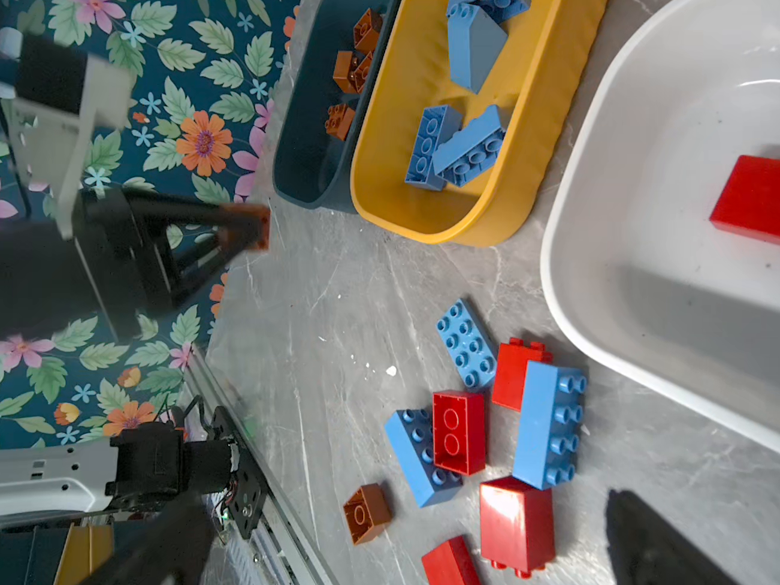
**Question:** Is the light blue lego seen at 551,409 on the gripper's right or left side?
**Answer:** right

**Question:** TCP to the yellow tub seen at 475,214, side/vertical/depth components?
**Answer:** right: 1.8 inches, up: 0.6 inches, forward: 6.9 inches

**Question:** What advance is still needed to bring the fingertips level with the light blue lego seen at 551,409?
**Answer:** 4.3 inches

